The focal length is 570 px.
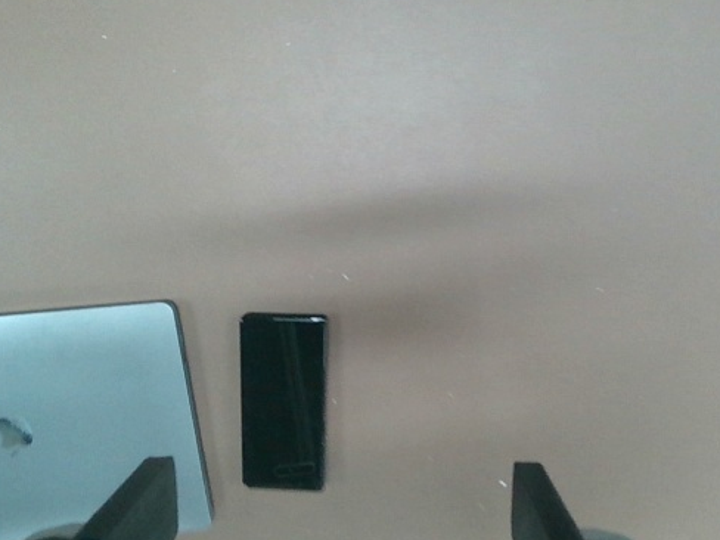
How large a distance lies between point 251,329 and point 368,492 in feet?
0.601

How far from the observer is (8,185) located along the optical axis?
0.474 meters

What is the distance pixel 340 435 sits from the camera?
1.662ft

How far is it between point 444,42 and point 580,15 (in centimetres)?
10.5

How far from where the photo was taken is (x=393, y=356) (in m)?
0.488

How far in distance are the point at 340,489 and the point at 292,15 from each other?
1.317 feet

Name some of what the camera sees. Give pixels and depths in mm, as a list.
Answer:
- closed silver laptop (53,412): 507 mm
- phone (282,400): 492 mm

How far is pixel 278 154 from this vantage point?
0.457 m

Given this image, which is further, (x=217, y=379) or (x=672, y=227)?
(x=217, y=379)

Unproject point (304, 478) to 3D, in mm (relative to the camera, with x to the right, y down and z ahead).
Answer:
(-48, 184, 507)

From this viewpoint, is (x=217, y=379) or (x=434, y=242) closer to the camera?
(x=434, y=242)

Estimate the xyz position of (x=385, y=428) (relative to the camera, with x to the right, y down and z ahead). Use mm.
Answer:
(23, 139, 502)

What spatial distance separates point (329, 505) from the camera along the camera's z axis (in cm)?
52.1

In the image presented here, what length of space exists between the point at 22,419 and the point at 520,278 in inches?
17.56

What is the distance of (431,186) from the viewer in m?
0.456

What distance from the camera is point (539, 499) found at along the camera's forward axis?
0.124m

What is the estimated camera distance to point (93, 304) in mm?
492
